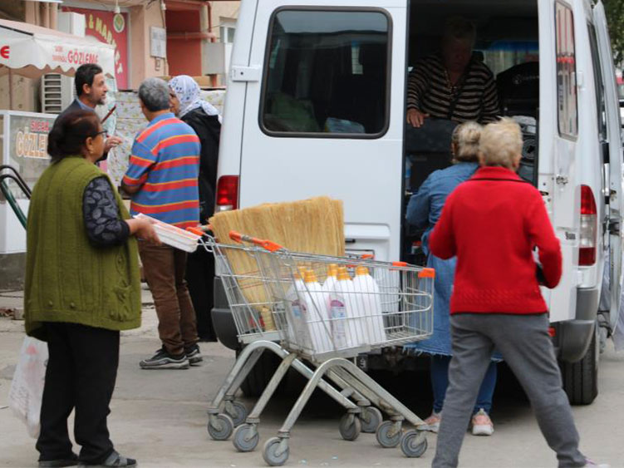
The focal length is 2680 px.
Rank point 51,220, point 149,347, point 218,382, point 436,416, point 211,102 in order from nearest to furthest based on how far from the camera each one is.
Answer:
1. point 51,220
2. point 436,416
3. point 218,382
4. point 149,347
5. point 211,102

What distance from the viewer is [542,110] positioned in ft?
44.1

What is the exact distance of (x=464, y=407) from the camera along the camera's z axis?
1103 centimetres

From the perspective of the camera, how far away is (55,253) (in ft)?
38.3

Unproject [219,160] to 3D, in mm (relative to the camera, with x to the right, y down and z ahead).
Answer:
(-483, -383, 14055)

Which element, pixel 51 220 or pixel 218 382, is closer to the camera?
pixel 51 220

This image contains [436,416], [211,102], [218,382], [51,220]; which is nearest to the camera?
[51,220]

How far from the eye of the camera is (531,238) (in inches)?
430

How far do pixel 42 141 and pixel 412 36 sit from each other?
15.4ft

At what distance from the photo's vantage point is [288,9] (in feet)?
45.9

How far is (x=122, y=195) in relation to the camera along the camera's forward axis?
56.4ft

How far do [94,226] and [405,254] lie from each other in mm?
3165

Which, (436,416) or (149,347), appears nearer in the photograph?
(436,416)

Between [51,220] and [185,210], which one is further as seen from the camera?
[185,210]

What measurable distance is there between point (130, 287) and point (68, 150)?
67cm

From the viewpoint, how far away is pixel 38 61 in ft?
68.8

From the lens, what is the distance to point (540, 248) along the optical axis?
10871 millimetres

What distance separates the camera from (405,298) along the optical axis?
495 inches

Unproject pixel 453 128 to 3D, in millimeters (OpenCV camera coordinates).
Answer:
(840, -628, 15943)

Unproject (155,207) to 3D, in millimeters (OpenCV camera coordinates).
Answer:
(-989, -168, 16999)

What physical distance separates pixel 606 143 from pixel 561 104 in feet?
13.8

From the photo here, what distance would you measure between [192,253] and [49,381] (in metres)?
7.25

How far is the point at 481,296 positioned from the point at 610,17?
38.3m
